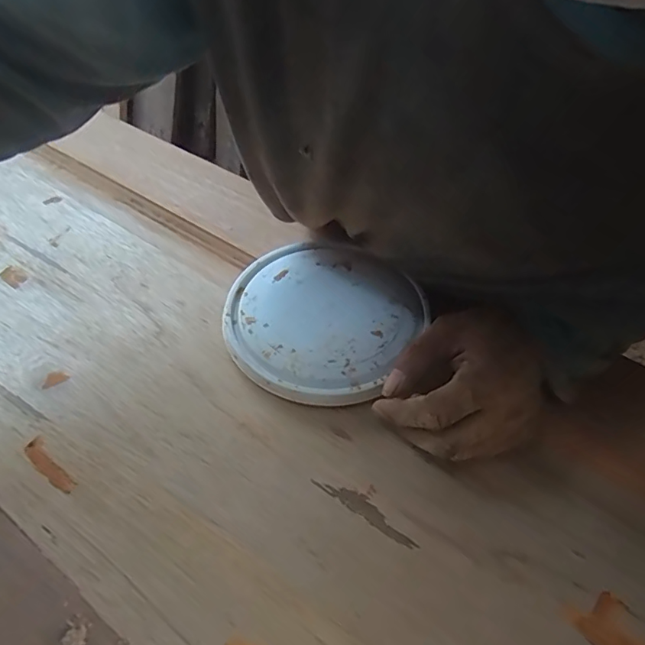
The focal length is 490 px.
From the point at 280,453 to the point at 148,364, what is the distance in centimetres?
13.6

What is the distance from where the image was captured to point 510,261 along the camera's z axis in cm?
28.3

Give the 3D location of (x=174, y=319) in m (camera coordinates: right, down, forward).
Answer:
(-0.129, -0.002, 0.430)

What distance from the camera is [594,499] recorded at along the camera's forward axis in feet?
1.115

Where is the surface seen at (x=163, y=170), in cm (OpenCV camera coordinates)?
(-18.7, -17.9, 58.0)

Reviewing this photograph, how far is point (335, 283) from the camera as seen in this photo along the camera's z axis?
0.439 m

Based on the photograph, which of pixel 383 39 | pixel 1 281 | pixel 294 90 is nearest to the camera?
pixel 383 39

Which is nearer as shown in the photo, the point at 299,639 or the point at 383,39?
the point at 383,39

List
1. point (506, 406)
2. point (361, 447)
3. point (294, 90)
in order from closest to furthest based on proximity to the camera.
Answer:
point (294, 90)
point (506, 406)
point (361, 447)

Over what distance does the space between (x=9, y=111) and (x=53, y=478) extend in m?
0.247

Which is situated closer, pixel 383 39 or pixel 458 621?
pixel 383 39

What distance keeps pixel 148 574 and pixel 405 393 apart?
0.640ft

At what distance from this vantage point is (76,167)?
0.575 metres

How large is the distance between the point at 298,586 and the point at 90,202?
457mm

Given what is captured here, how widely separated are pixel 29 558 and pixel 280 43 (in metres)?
0.330

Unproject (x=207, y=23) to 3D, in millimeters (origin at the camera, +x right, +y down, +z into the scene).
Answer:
(-63, -163, 269)

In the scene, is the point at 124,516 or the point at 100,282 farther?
the point at 100,282

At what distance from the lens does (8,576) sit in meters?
0.294

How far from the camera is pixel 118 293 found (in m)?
0.454

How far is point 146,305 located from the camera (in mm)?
444

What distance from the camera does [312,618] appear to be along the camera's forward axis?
28.1 cm

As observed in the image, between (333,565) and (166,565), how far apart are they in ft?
0.336

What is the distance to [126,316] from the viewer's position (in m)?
0.434
